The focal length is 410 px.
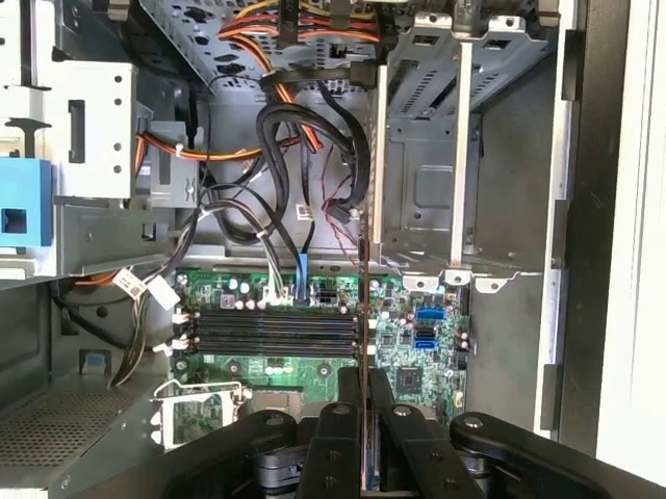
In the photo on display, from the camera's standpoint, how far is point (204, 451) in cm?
9.5

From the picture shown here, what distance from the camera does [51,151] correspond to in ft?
0.606

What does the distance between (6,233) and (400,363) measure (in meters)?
0.279

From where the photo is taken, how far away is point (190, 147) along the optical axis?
28.8cm

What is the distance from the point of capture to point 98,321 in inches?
13.63

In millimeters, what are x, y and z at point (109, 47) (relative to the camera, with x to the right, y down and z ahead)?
(-121, -112, 220)

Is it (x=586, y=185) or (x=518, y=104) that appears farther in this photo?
(x=518, y=104)

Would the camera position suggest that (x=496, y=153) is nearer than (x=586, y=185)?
No

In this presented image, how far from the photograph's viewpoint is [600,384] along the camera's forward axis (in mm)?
187

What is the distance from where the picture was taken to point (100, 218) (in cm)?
22.4

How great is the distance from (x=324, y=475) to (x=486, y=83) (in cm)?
24.7

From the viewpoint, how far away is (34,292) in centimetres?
32.9

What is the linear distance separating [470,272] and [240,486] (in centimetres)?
14.2

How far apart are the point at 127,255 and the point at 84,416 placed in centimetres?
11.8

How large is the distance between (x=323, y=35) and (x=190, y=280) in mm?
209

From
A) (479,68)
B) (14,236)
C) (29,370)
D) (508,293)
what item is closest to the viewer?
(14,236)

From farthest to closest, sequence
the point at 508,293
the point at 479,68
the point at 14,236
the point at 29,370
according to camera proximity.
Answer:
the point at 29,370
the point at 508,293
the point at 479,68
the point at 14,236

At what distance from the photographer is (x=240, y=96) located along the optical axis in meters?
0.336

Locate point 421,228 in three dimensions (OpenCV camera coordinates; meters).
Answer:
(0.075, -0.022, 0.351)

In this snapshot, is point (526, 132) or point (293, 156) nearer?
point (526, 132)

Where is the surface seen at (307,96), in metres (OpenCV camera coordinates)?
(-0.021, -0.126, 0.328)

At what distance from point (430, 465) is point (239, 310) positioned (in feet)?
0.872

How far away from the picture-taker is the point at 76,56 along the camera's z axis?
0.643 ft
